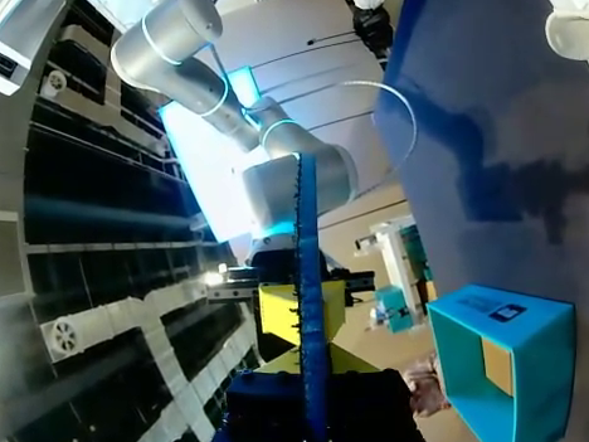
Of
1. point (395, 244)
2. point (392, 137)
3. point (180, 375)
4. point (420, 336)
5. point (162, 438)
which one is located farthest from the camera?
point (180, 375)

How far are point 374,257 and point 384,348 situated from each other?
3.082 ft

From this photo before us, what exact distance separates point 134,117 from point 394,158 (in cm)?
595.1

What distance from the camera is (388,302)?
1.686 m

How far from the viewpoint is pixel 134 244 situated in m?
4.143

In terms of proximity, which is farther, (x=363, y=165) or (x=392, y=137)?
(x=363, y=165)

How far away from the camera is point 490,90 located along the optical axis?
0.297 metres

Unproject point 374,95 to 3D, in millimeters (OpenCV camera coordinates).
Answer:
(665, -1109, 2060)

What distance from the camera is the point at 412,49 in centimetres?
47.0

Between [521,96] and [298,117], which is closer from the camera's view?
[521,96]

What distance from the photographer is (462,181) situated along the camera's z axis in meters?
0.491

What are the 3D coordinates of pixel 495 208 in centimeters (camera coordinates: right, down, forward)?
(37.2, -3.2, 39.5)

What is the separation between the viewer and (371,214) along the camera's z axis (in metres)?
2.170

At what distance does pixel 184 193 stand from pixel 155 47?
6086 millimetres

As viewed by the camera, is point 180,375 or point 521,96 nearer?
point 521,96

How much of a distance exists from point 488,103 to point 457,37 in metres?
0.131

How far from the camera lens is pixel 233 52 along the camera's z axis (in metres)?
2.148

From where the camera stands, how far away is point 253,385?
0.233 feet

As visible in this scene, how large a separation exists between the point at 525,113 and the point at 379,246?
67.13 inches

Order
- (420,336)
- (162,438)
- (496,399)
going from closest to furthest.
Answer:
1. (496,399)
2. (420,336)
3. (162,438)

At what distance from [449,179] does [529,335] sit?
1.356 feet

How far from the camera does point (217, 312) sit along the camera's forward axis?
5640 millimetres

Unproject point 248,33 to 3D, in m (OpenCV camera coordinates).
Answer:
(-0.493, -1.850, 2.123)
